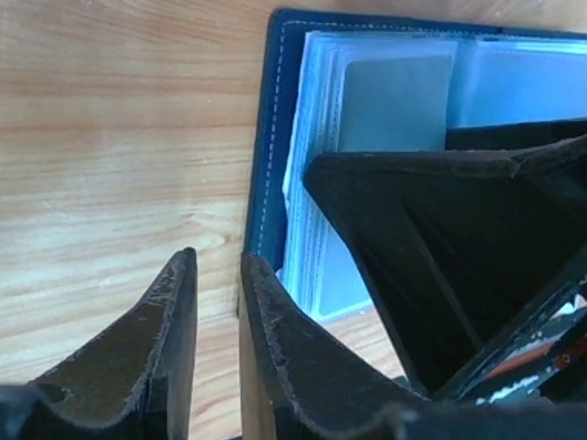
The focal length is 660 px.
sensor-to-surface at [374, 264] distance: 19.3 centimetres
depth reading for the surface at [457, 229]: 16.9 centimetres
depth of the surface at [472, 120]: 24.3 centimetres
